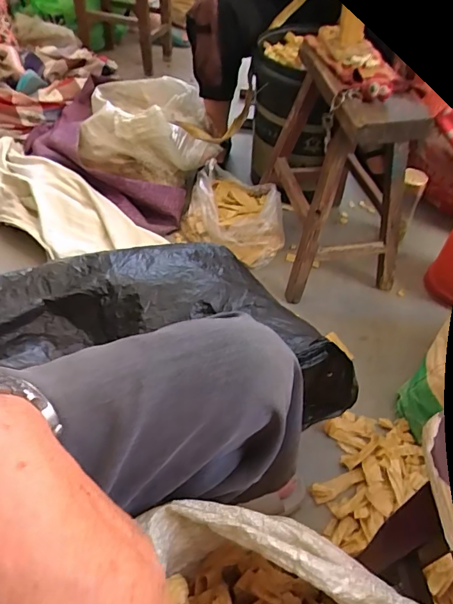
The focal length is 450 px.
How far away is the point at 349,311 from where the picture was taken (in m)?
1.042

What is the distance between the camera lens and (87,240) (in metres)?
1.096

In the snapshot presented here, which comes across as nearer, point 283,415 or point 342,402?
point 283,415

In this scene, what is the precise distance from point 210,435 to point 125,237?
2.816 ft

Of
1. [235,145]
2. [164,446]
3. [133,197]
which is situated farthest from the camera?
[235,145]

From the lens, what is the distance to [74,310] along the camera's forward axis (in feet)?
2.237

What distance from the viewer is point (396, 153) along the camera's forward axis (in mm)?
904

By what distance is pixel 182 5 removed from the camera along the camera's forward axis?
224.7cm

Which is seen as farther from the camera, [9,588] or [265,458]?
[265,458]

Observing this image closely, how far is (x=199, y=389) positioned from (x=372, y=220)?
1127 millimetres

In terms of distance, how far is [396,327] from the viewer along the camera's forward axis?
100.2cm

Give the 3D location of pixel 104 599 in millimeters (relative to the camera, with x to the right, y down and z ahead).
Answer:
(-45, 109, 165)

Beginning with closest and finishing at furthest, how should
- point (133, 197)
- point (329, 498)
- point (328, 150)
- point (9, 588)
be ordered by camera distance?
1. point (9, 588)
2. point (329, 498)
3. point (328, 150)
4. point (133, 197)

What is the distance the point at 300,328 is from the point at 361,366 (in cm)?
37.0

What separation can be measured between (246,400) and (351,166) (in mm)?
945

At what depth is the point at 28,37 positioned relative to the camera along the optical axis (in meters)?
1.626

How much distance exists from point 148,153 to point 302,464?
850 millimetres

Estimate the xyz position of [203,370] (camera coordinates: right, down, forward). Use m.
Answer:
(-0.017, 0.051, 0.338)

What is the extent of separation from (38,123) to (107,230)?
58.1 cm

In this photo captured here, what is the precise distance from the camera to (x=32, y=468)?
179 millimetres

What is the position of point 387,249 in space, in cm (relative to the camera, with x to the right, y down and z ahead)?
(36.4, -11.8, 102.1)

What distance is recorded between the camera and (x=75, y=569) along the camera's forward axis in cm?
16.5

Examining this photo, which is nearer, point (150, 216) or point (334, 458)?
point (334, 458)
